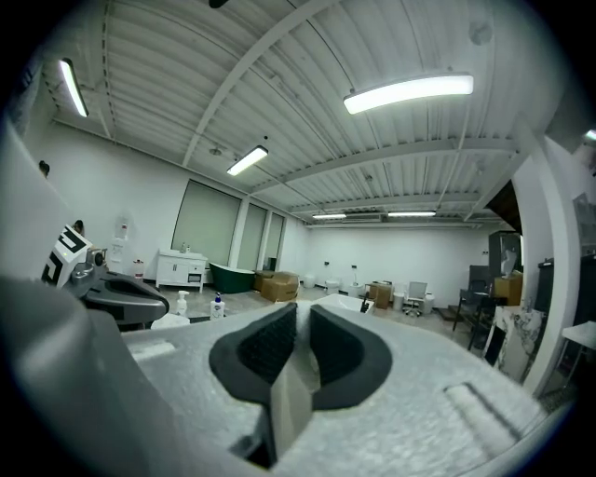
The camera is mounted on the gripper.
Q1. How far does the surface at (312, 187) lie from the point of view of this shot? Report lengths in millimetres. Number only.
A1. 3424

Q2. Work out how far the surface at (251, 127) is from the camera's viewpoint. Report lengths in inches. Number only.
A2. 66.9

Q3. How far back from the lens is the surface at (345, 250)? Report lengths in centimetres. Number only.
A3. 513.5

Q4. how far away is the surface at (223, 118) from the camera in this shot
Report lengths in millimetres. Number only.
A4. 1511

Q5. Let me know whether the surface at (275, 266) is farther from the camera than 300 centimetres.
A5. Yes.

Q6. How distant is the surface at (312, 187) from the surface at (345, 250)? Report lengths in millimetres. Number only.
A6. 2798

